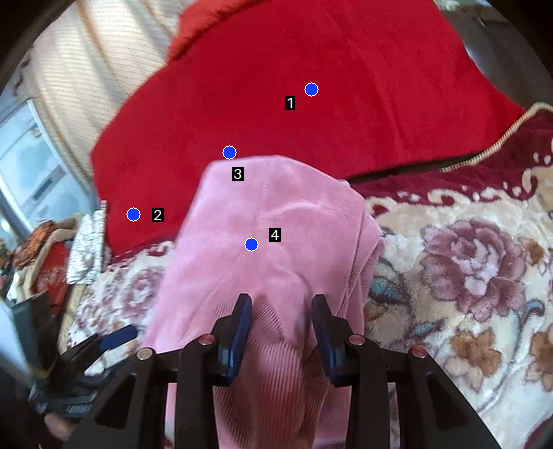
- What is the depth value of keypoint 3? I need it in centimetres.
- ~40.4 centimeters.
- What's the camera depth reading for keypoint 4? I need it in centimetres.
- ~16.6 centimeters.
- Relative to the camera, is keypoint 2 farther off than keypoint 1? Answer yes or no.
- Yes.
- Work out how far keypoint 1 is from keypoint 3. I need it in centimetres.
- ~20.9 centimeters.
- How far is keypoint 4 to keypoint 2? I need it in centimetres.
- ~60.3 centimeters.
